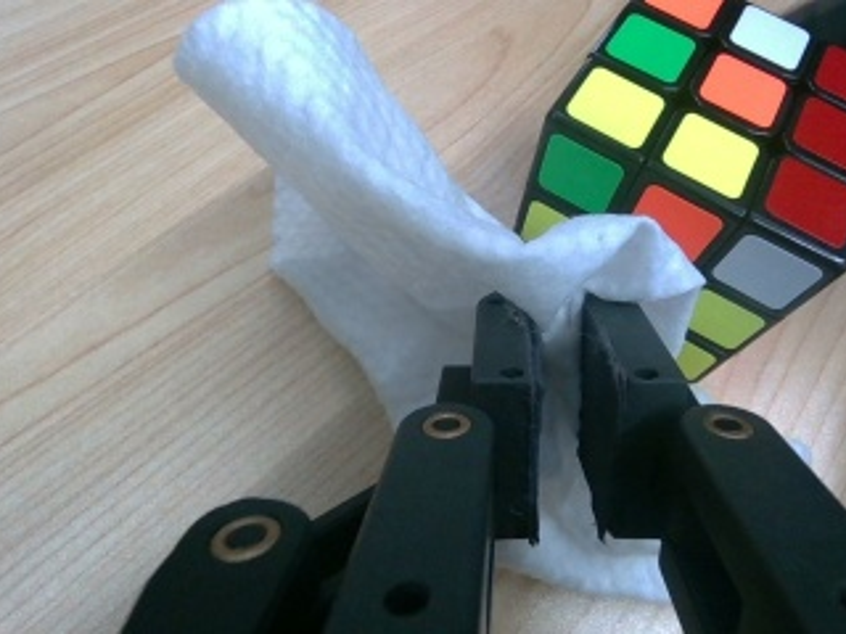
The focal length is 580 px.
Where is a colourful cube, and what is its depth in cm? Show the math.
Location: (720, 114)
Edge pixels: (582, 70), (845, 266)
Apparent size = √((845 - 582)² + (266 - 70)²) = 328 px
Physical size ≈ 5.6 cm
Depth = focal length · physical size / apparent size = 580 · 5.6 / 328 = 9.9 cm
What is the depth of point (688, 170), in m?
0.097
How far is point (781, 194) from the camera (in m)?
0.096
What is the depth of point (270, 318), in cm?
13.4
